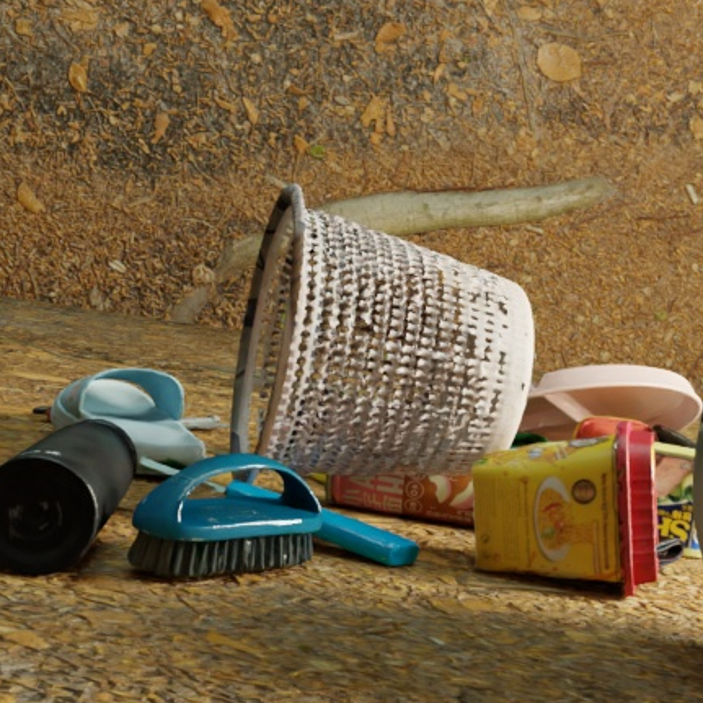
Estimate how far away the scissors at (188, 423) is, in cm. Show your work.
Edge pixels: (30, 412), (224, 423)
True size across the view: about 19.2 cm
Size in the image = sqrt((224 - 30)^2 + (423 - 412)^2) = 194 px
Focal length: about 1500 px
Depth = focal length * true size / size in the image = 1500 * 19.2 / 194 = 148.5 cm
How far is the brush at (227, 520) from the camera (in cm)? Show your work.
Edge pixels: (133, 524), (319, 504)
True size across the view: about 11.4 cm
Size in the image = sqrt((319 - 133)^2 + (524 - 504)^2) = 187 px
Depth = focal length * true size / size in the image = 1500 * 11.4 / 187 = 91.4 cm
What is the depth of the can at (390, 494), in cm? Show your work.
Edge pixels: (326, 492), (473, 497)
True size across the view: about 11.8 cm
Size in the image = sqrt((473 - 326)^2 + (497 - 492)^2) = 147 px
Depth = focal length * true size / size in the image = 1500 * 11.8 / 147 = 120.4 cm
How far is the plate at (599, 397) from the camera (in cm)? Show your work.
Edge pixels: (524, 409), (702, 403)
True size across the view: about 16.2 cm
Size in the image = sqrt((702 - 524)^2 + (409 - 403)^2) = 178 px
Depth = focal length * true size / size in the image = 1500 * 16.2 / 178 = 136.5 cm
